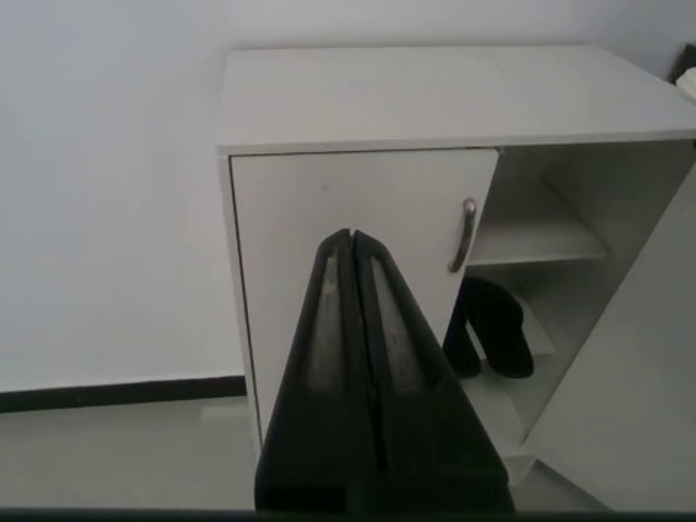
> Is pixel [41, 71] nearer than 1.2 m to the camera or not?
Yes.
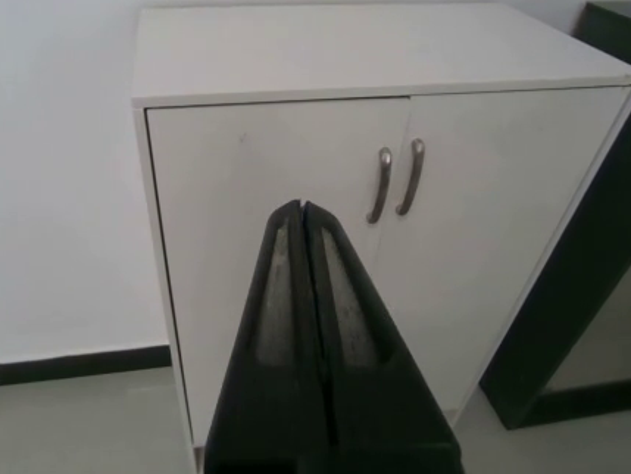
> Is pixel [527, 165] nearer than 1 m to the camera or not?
Yes.
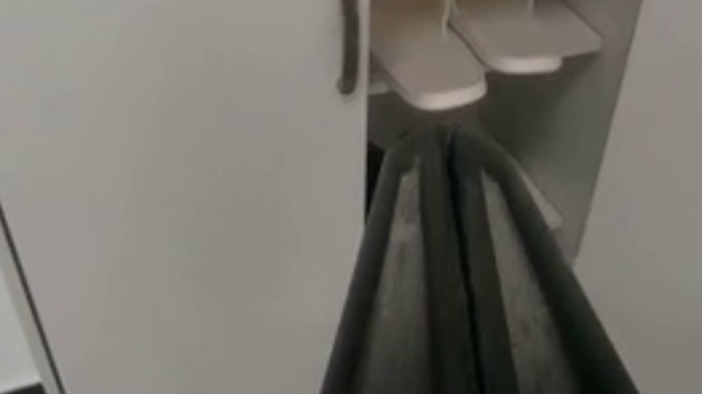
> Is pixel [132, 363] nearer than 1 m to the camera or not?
Yes.
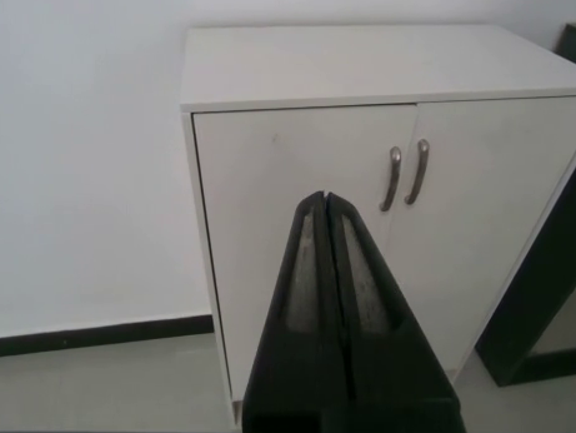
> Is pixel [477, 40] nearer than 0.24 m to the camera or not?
No.
